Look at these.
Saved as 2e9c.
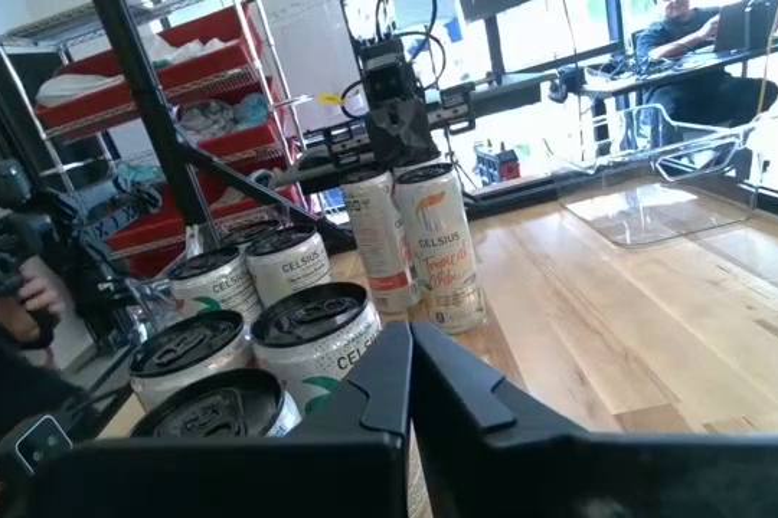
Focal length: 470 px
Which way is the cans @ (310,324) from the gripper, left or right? left
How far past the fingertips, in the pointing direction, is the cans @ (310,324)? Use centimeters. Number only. 8.0
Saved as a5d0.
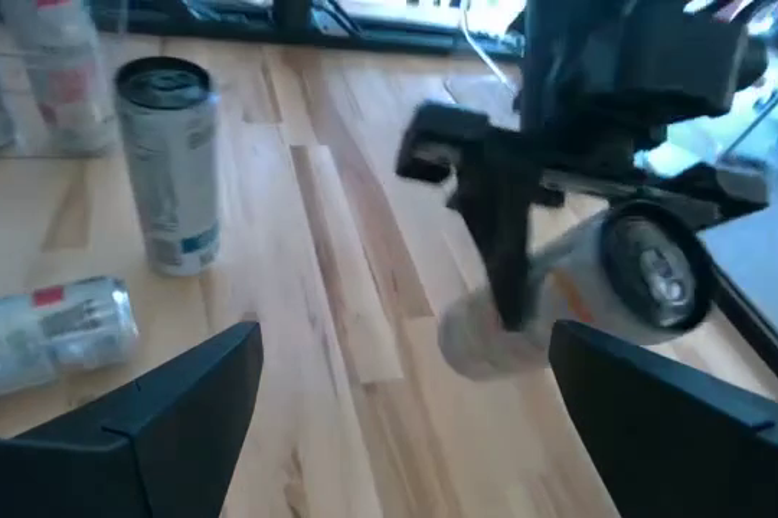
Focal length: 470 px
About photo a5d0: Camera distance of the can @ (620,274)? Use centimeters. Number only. 17.7
